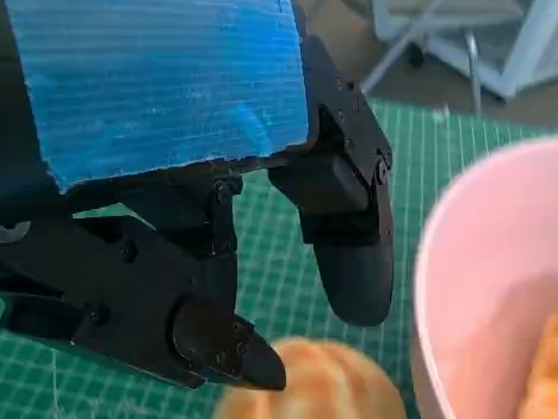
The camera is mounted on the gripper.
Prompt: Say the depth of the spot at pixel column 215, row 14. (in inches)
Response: 2.7 inches

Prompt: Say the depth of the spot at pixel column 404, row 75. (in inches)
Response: 60.2 inches

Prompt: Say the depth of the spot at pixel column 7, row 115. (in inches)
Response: 2.1 inches

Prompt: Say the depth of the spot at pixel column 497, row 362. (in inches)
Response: 8.7 inches

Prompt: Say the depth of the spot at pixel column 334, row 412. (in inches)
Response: 6.7 inches

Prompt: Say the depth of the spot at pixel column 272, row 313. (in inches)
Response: 9.7 inches

